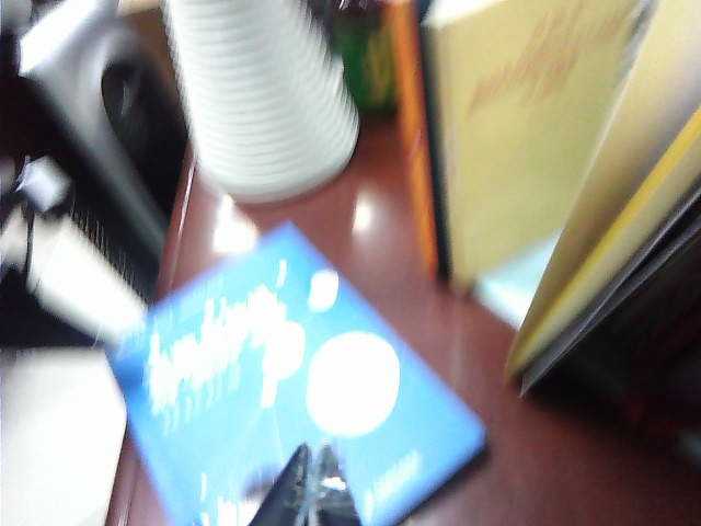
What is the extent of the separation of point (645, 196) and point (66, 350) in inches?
12.38

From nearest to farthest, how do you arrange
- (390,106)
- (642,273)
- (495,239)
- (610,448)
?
1. (642,273)
2. (610,448)
3. (495,239)
4. (390,106)

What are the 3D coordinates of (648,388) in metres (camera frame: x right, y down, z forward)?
(0.163, 0.071, 0.280)

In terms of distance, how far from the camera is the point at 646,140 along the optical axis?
0.159m

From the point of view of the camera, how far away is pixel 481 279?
0.367 m

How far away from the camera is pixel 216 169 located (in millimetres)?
495

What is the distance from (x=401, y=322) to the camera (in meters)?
0.360

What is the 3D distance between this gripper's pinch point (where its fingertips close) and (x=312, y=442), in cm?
21.5

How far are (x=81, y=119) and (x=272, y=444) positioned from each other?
0.335 meters

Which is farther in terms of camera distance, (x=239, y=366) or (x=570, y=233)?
(x=239, y=366)

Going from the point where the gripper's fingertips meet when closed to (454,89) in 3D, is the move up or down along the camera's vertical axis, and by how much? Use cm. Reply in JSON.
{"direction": "up", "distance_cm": 12.4}

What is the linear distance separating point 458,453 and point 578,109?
22.2 cm

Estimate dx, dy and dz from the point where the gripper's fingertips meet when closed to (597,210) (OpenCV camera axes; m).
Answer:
(0.099, -0.056, 0.092)

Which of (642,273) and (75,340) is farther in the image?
(75,340)

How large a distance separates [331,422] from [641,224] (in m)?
0.210

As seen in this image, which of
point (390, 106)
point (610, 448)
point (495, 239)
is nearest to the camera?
point (610, 448)

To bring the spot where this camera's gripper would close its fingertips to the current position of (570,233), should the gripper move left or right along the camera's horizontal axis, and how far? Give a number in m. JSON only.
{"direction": "right", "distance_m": 0.096}

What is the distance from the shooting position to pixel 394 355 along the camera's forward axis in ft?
1.070

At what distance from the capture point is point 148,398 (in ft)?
1.107

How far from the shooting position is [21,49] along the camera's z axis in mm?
422

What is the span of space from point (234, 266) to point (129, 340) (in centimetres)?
9.4

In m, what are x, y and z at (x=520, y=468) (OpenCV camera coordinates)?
(0.092, 0.116, 0.282)

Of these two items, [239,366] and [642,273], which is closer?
[642,273]

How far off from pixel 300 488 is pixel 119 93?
1.680 ft

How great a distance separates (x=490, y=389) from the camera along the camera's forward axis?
315 mm

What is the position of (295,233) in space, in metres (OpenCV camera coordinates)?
(-0.055, -0.024, 0.441)

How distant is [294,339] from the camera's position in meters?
0.346
